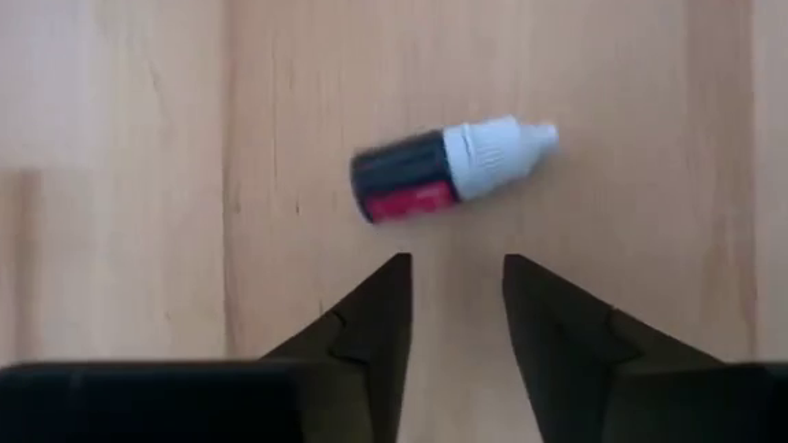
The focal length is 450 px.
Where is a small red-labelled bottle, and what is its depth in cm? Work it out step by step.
Location: (436, 169)
Edges: (356, 194), (556, 133)
Apparent span = √((556 - 356)² + (194 - 133)²) = 209 px
Physical span ≈ 5.1 cm
Distance from the camera = focal length × physical span / apparent span = 450 × 5.1 / 209 = 11.0 cm
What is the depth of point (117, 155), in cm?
13.9
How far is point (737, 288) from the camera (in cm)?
10.5
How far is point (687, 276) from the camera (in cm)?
10.7
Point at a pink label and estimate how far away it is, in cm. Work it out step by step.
Location: (426, 198)
Edges: (368, 211), (451, 192)
Apparent span = √((451 - 368)² + (211 - 192)²) = 85 px
Physical span ≈ 2.1 cm
Distance from the camera = focal length × physical span / apparent span = 450 × 2.1 / 85 = 11.1 cm
